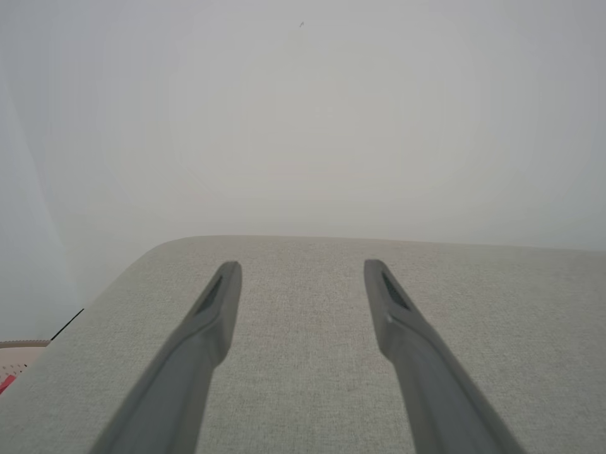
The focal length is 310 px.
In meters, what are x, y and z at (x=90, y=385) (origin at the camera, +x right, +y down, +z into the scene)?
(-0.186, 0.139, 0.271)

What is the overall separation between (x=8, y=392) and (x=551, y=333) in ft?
1.68

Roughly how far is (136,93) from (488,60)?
652mm

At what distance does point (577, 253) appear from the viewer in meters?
0.45

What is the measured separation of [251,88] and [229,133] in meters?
0.10

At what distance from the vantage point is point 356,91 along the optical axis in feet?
1.85

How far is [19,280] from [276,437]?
76.2 centimetres

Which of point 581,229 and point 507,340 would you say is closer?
point 507,340

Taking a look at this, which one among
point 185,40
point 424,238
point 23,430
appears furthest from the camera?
point 424,238

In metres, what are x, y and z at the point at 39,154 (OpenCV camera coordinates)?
(-0.572, -0.157, 0.658)

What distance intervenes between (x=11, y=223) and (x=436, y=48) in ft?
3.00

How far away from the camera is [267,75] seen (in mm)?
558

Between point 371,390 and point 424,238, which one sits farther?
point 424,238

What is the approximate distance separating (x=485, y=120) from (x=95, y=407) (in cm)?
71.8

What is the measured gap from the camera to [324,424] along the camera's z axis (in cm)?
23.9

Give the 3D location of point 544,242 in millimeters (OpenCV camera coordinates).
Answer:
(560, 36, 704)

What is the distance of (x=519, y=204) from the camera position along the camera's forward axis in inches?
26.39

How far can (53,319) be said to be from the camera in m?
0.79

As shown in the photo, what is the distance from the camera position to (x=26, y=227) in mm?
684

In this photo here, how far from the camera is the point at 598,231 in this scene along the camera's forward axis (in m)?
0.69

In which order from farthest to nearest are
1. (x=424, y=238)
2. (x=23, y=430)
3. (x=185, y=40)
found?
(x=424, y=238), (x=185, y=40), (x=23, y=430)

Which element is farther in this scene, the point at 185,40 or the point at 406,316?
the point at 185,40

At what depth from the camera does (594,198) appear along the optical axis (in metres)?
0.66
